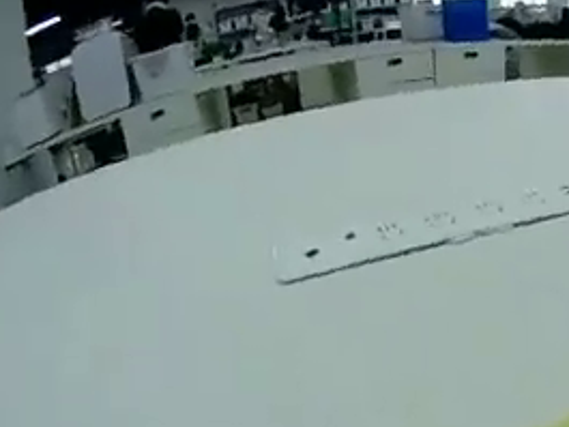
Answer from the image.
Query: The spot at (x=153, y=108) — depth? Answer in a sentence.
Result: The distance between the camera and the spot at (x=153, y=108) comes out to 206.1 cm.
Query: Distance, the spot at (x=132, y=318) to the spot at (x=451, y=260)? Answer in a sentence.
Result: distance from the spot at (x=132, y=318) to the spot at (x=451, y=260) is roughly 23.9 cm
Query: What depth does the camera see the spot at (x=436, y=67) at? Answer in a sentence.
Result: The spot at (x=436, y=67) appears at a camera distance of 211.9 cm.
